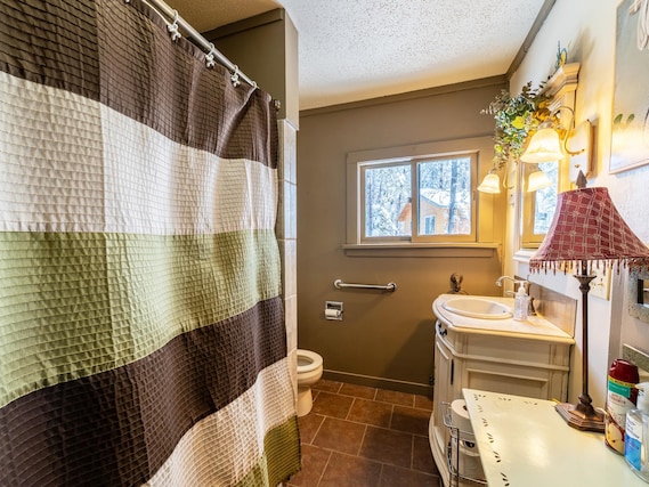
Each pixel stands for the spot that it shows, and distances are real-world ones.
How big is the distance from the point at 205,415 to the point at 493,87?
2.50m

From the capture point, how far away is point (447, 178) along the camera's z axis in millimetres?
2113

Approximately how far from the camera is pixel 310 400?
6.60 feet

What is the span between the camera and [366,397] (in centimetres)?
214

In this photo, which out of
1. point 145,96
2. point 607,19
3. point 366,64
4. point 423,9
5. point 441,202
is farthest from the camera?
point 441,202

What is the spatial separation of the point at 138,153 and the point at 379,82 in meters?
1.86

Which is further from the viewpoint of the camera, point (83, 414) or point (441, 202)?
point (441, 202)

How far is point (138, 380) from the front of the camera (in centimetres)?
62

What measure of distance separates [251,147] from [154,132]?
1.35ft

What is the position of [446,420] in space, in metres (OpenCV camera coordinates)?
(0.52, 0.75, 1.18)

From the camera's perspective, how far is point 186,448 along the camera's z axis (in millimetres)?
783

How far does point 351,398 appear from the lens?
213cm

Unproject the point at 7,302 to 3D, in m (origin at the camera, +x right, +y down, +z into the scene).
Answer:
(-0.52, 0.10, 0.45)

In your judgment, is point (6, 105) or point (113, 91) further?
point (113, 91)

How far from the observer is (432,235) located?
2.15m

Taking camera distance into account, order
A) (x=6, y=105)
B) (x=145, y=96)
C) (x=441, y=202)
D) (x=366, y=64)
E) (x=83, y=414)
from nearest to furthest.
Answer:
(x=6, y=105)
(x=83, y=414)
(x=145, y=96)
(x=366, y=64)
(x=441, y=202)

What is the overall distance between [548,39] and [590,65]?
480mm

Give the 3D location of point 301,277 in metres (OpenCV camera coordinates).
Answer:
(-0.20, 0.30, 2.47)

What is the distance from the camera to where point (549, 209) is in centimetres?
135

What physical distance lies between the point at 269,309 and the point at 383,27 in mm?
1573

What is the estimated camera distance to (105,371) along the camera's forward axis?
1.84ft

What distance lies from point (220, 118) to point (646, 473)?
146cm

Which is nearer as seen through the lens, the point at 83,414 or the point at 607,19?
the point at 83,414
